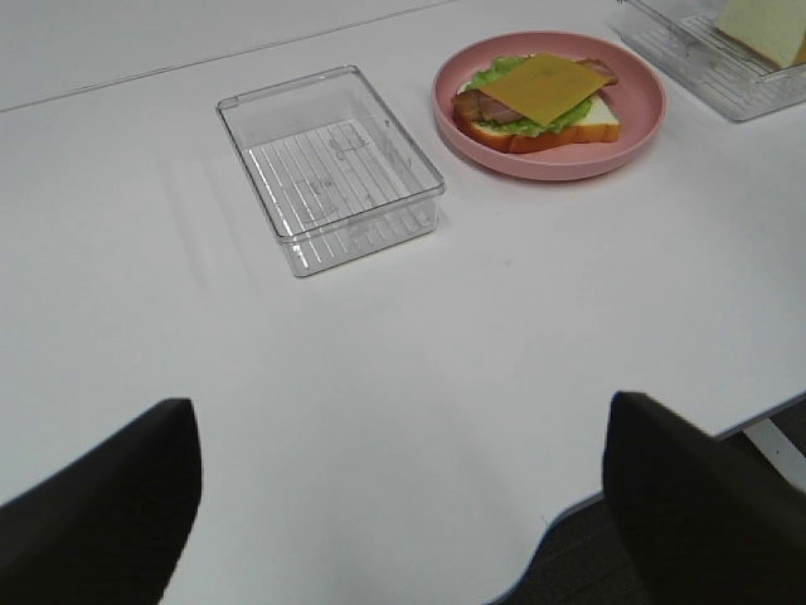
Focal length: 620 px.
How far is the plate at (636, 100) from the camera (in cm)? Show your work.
Physical size ~ 20.4 cm
Opposite edges: (433, 105), (664, 105)
Size in the image = 664 - 433 = 231 px
Depth = focal length * physical size / size in the image = 620 * 20.4 / 231 = 54.8 cm
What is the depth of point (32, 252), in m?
0.499
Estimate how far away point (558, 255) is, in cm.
48.1
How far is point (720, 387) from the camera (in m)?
0.403
